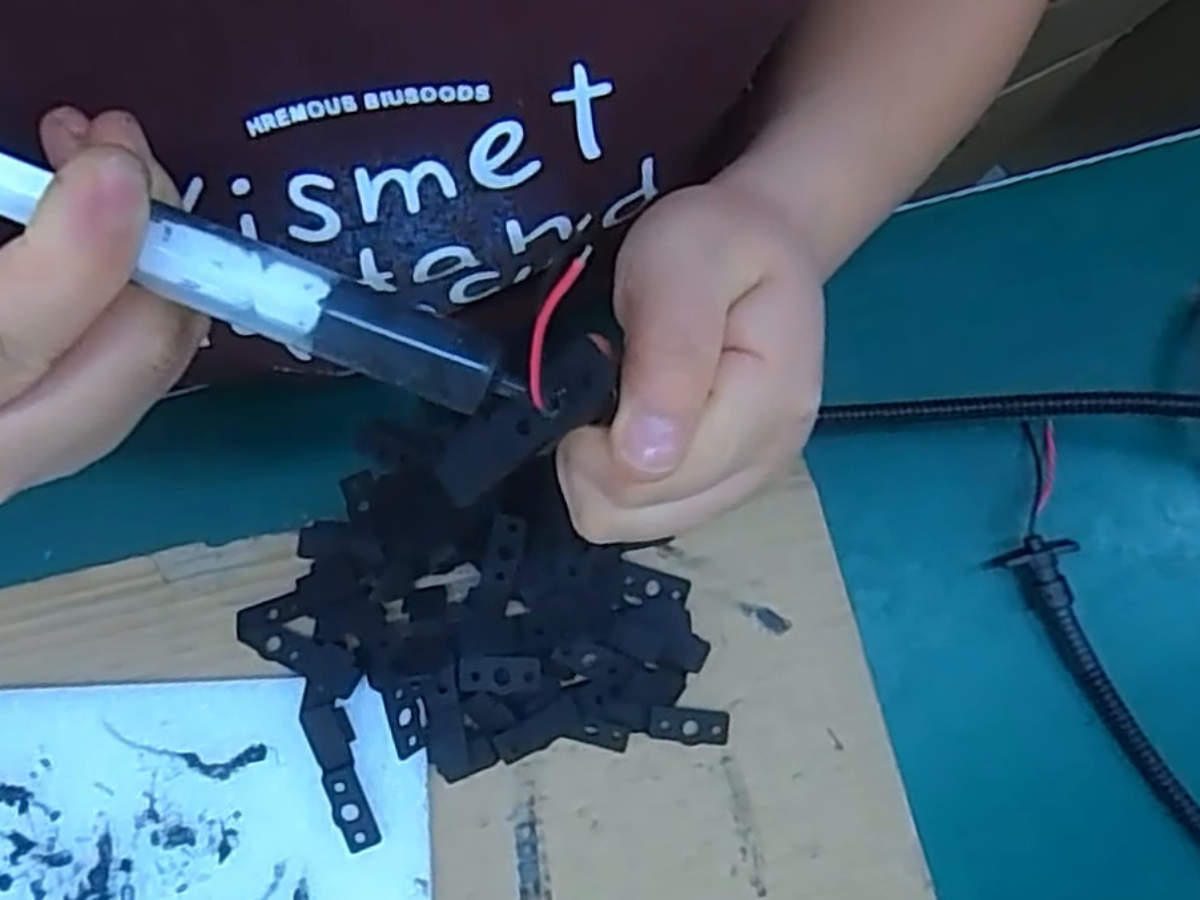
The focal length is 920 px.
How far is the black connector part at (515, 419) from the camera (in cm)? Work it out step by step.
Opposite edges: (435, 477), (617, 360)
Physical span ≈ 4.7 cm
Span in the image = √((617 − 435)² + (477 − 360)²) = 216 px
Distance from the camera = focal length × physical span / span in the image = 920 × 4.7 / 216 = 20.0 cm
